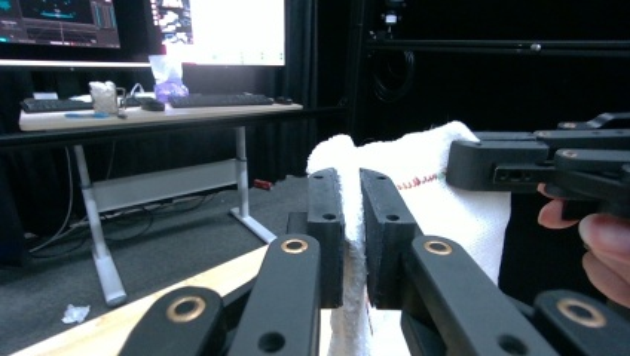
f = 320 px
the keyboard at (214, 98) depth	1.44 meters
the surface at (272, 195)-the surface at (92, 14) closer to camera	the surface at (92, 14)
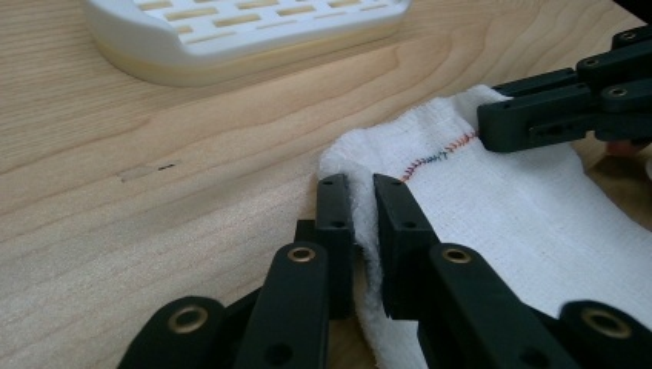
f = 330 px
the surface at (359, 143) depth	0.12 meters
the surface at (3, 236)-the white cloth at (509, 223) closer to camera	the surface at (3, 236)
